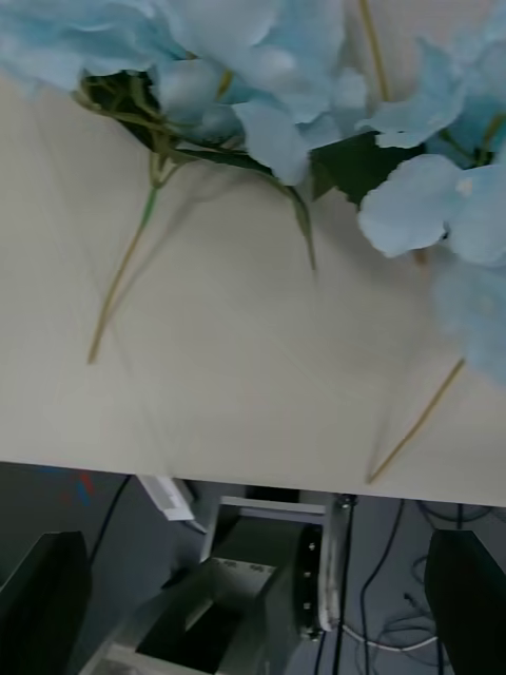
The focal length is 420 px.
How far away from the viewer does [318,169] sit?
0.17 metres

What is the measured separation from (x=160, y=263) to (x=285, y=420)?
0.14 meters

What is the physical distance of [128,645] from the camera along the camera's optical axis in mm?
381

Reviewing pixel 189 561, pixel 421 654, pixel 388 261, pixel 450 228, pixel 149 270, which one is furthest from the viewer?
pixel 189 561

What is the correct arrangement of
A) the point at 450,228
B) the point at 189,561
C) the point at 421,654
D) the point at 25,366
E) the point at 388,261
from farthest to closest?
1. the point at 189,561
2. the point at 421,654
3. the point at 25,366
4. the point at 388,261
5. the point at 450,228

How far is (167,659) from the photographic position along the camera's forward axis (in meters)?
0.41

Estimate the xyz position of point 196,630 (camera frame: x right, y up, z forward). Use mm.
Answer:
(-57, -327, 461)

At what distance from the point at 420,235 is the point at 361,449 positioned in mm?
197

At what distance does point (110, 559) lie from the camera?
1.94m

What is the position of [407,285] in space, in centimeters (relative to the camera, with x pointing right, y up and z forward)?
(9.0, 3.0, 23.4)

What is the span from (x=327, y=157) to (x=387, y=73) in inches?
2.66

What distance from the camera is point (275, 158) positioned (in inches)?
6.28

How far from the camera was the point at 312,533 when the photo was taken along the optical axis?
54.7cm

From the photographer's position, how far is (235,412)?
1.046ft

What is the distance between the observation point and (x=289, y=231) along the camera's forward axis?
9.52 inches

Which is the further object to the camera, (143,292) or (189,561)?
(189,561)

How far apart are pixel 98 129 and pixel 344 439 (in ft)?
0.86

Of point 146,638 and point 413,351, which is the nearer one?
point 413,351

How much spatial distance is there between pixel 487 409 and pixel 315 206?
6.35 inches

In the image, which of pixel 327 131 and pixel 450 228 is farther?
pixel 327 131

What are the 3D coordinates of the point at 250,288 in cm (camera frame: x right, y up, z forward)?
(0.2, 3.2, 26.6)

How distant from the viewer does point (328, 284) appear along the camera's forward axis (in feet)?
0.82

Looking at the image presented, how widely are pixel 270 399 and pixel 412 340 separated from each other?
0.11 meters
